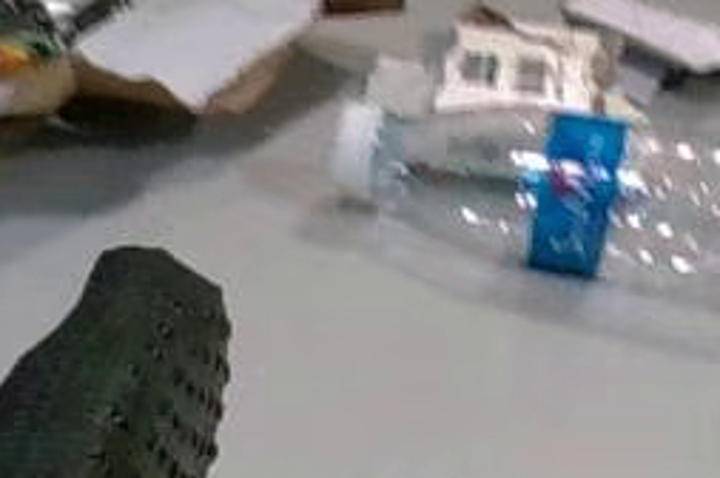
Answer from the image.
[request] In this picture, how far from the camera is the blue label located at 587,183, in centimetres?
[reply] It's roughly 34.1 centimetres from the lens.
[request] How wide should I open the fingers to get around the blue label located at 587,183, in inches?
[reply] It's about 1.0 inches across.
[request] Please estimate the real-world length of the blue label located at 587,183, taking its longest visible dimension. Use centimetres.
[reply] 4.9 centimetres.
